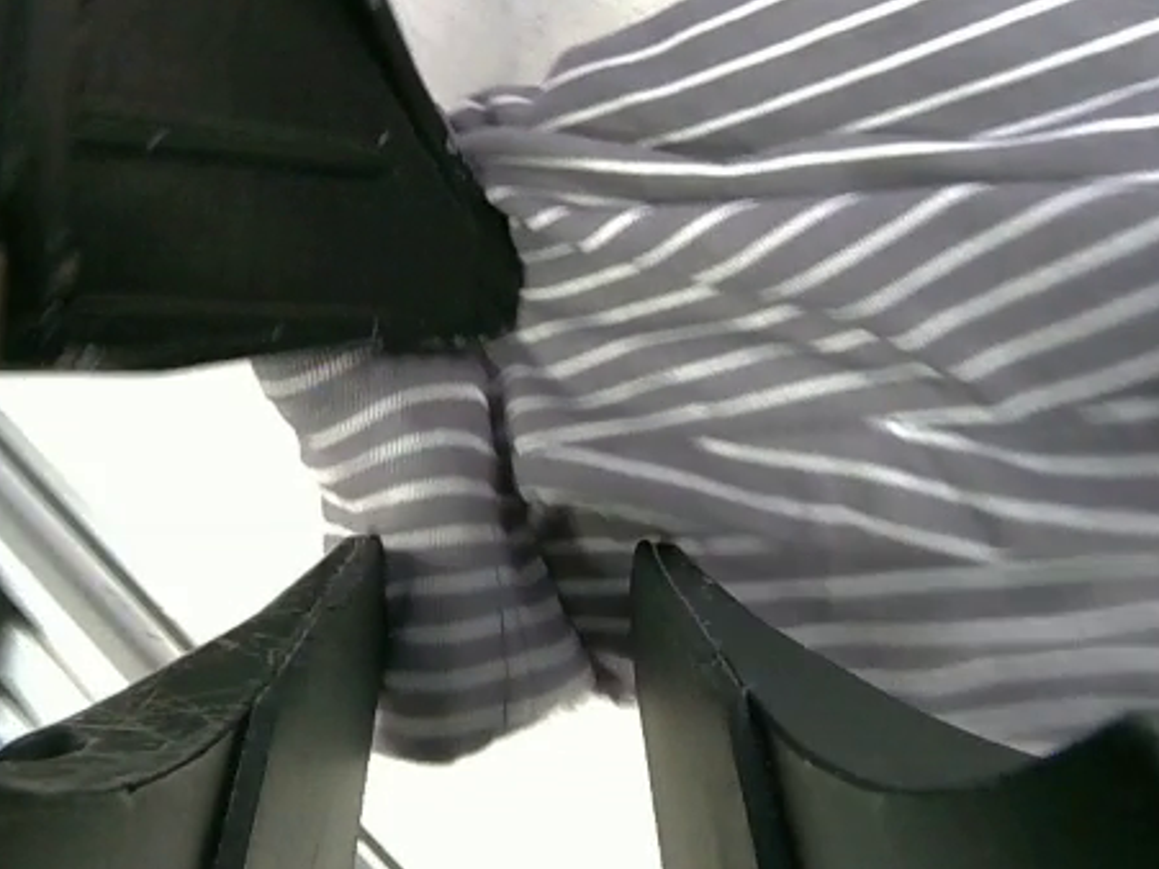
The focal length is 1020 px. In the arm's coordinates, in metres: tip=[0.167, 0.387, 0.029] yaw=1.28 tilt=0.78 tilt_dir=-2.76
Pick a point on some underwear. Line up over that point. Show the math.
Underwear: pixel (463, 574)
Spot straight below the gripper: (541, 514)
Gap right in the image ≈ -0.007 m
Gap up in the image ≈ -0.008 m
Image right, in the arm's axes = (cos(yaw), sin(yaw)) = (cos(1.28), sin(1.28)) = (0.287, 0.958)
Image up, in the arm's axes = (-sin(yaw), cos(yaw)) = (-0.958, 0.287)
Move = gap right × image right + gap up × image up = -0.007 × (0.287, 0.958) + (-0.008) × (-0.958, 0.287) = (0.006, -0.009) m
New position = tip + move = (0.167, 0.387) + (0.006, -0.009) = (0.173, 0.378) m
Distance to move = √(0.006² + (-0.009)²) = 0.011 m
Already lined up (within 0.02 m)? 0.011 < 0.02, so yes
